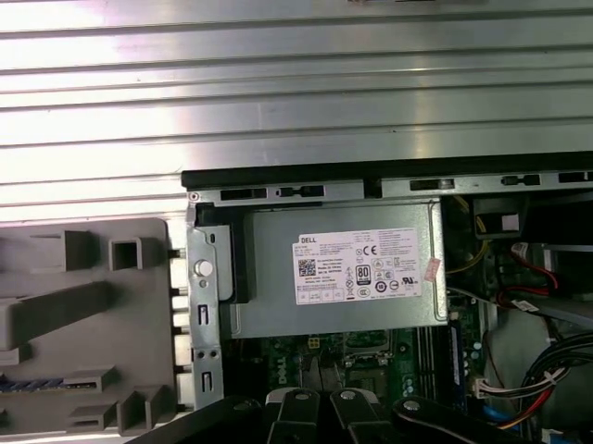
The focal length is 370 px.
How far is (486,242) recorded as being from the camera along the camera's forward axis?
0.304 m

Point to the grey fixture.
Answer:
(83, 324)

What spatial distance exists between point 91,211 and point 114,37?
187 millimetres

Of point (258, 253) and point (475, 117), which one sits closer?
point (258, 253)

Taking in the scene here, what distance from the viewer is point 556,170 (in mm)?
220

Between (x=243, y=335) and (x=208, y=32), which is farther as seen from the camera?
(x=208, y=32)

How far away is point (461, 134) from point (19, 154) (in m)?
0.469

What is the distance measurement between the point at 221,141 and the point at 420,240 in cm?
24.3

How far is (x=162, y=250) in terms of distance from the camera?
1.235ft

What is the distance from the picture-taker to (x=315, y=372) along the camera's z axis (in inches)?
14.18

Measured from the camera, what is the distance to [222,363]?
21.2cm

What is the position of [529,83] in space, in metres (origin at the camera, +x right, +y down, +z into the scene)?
(0.254, -0.156, 0.394)

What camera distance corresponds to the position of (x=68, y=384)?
349mm

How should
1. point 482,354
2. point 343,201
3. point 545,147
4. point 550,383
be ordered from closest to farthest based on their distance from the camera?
point 343,201 → point 550,383 → point 482,354 → point 545,147

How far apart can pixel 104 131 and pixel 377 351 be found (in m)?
0.361

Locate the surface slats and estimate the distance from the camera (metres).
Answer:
(297, 84), 0.389 metres

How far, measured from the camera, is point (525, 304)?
296 mm

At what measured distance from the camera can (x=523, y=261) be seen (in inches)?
12.26

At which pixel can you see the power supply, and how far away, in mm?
(342, 269), 225 mm

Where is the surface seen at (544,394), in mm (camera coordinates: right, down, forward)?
(217, 146, 316)
